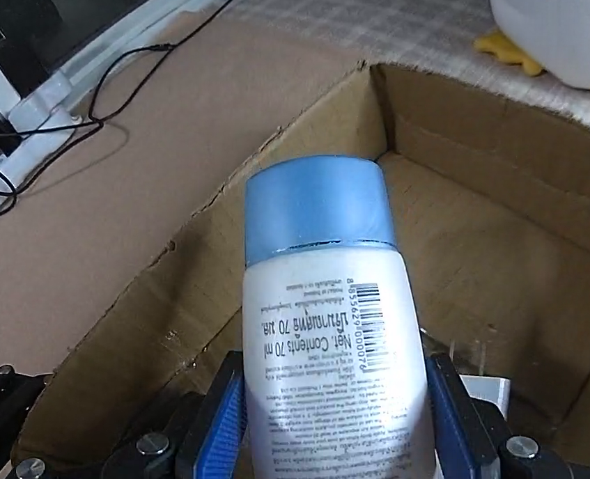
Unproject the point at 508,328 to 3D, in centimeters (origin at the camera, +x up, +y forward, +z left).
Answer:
(-3.8, 16.5, -9.0)

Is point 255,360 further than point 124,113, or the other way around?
point 124,113

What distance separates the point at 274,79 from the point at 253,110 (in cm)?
3.6

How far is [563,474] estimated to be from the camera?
5.8 centimetres

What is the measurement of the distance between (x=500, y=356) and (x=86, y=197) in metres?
0.311

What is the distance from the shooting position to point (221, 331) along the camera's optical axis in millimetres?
212

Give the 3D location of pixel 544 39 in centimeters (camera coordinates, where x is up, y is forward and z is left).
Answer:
(12.9, 21.8, -15.4)

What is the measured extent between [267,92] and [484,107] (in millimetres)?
183

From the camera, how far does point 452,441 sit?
7.9cm

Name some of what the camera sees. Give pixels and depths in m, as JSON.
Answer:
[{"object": "white bottle", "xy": [328, 326], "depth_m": 0.096}, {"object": "power strip", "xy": [31, 156], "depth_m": 0.359}]

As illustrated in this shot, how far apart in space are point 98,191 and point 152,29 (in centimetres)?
24.8

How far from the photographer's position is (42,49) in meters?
0.409

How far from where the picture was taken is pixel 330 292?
9.8cm

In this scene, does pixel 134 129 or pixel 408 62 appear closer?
pixel 408 62

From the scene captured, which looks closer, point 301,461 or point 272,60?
point 301,461

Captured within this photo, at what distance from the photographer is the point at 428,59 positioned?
28.7 centimetres

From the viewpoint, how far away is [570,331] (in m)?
0.154

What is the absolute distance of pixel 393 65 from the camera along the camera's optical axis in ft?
0.636
